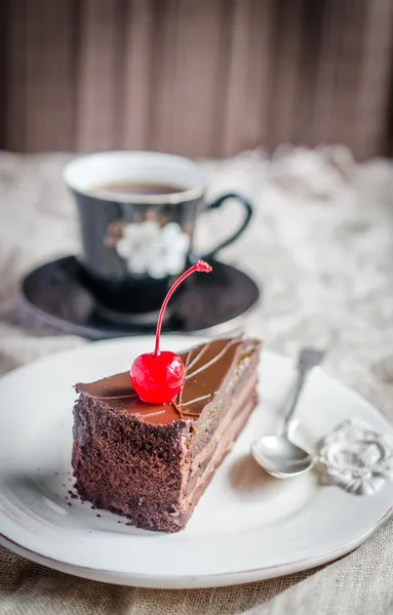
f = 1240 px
How far into the scene is the black coffee cup @ (140, 226), counting from the camera in cm? Round it.
71 centimeters

Quick check: width of the slice of cake @ (162, 436) in cm? Round it.
7 centimeters

Can I get the width of the black coffee cup @ (140, 226) in cm? Round it.
9 centimeters

